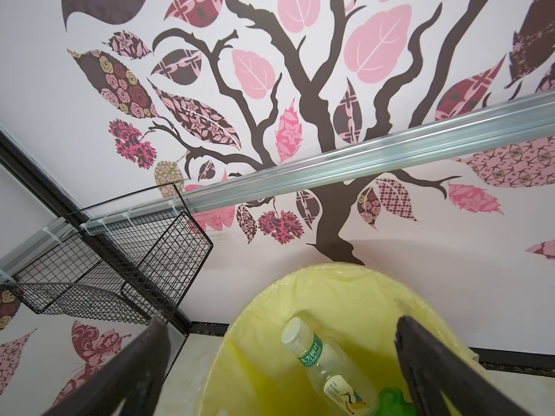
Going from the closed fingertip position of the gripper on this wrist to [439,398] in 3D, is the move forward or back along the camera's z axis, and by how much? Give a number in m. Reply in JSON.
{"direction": "back", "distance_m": 0.019}

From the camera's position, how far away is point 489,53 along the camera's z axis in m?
0.21

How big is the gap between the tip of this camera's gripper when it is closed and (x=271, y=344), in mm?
300

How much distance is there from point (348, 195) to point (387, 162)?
0.328 ft

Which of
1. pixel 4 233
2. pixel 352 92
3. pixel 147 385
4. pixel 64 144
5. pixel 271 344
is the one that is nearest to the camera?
pixel 147 385

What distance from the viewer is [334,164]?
284 mm

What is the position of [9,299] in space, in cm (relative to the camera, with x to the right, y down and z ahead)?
(-52.5, 16.7, 47.5)

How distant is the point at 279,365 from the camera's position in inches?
14.62

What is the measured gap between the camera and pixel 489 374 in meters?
0.40

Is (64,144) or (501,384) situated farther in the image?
(64,144)

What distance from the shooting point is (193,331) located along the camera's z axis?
758mm

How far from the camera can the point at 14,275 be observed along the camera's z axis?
46.0cm

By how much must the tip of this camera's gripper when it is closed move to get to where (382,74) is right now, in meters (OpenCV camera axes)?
(0.111, -0.179, 0.143)

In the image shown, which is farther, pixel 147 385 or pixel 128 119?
pixel 128 119

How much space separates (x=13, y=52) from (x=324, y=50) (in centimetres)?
46.2

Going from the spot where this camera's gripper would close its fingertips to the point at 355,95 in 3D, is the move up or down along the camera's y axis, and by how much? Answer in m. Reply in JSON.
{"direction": "up", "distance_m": 0.167}

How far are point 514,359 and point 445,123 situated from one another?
44.1 cm

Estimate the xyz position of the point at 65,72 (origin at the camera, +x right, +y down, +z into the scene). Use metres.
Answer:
(-0.315, -0.188, 0.344)

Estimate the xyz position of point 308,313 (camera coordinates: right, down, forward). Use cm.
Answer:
(4.8, 15.3, 37.0)

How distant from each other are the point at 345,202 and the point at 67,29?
17.32 inches

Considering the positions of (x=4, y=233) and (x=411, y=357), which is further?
(x=4, y=233)

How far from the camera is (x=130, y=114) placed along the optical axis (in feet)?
1.18

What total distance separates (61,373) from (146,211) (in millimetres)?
409

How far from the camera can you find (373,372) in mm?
406

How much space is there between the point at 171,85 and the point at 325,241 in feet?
1.09

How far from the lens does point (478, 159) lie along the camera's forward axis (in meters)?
0.27

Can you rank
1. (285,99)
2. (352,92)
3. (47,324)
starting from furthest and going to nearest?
(47,324) > (285,99) > (352,92)
